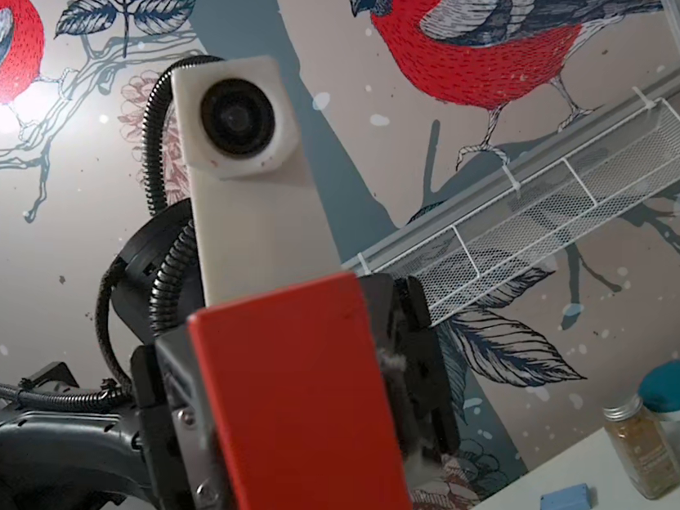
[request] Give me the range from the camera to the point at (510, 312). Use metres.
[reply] ~0.757m
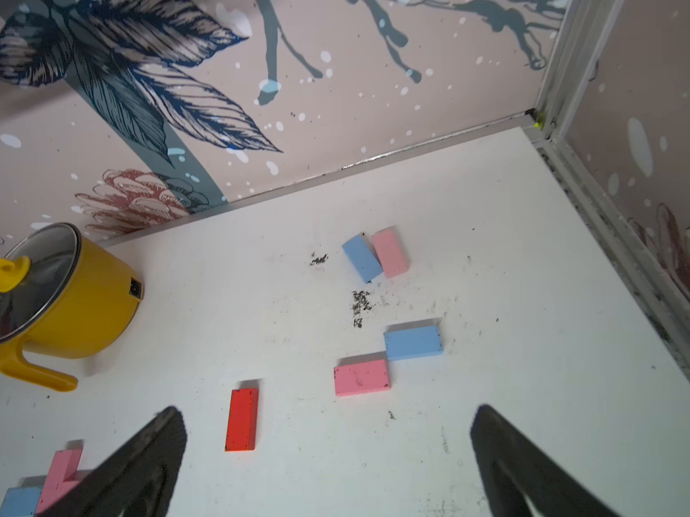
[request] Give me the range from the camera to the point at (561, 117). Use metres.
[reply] ~0.465m
